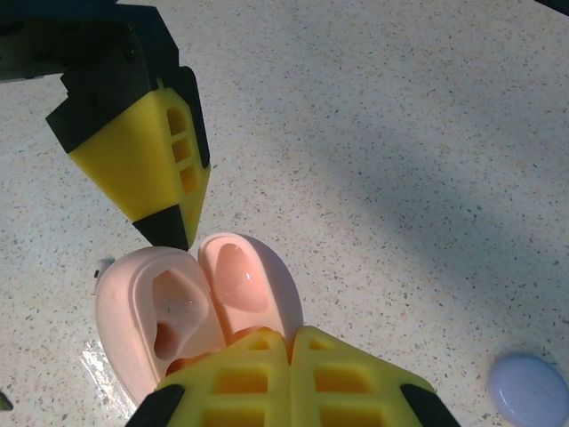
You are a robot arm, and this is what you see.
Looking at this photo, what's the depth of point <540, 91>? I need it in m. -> About 0.349 metres.
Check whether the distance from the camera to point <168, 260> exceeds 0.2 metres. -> No
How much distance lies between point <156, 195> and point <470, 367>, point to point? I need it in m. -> Approximately 0.258 metres.
